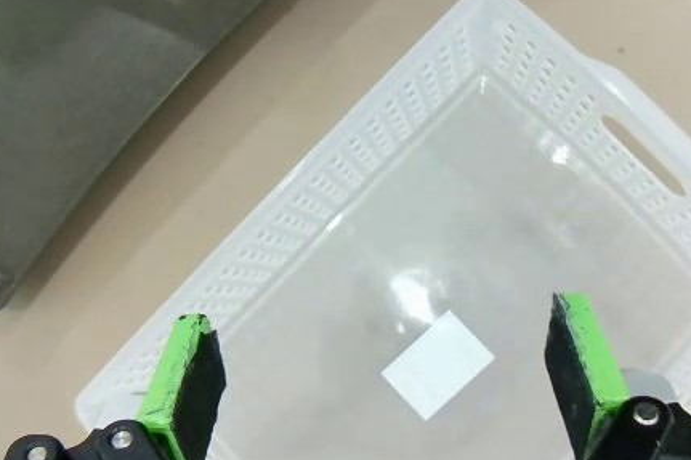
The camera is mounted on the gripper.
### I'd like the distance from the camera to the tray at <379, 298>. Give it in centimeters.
30.9 cm

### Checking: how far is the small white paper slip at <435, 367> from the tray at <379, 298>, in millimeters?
48 mm

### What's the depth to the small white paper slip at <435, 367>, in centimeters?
30.0 cm

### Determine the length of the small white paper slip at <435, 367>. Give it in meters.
0.051 m

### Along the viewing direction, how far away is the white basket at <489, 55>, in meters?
0.298 m

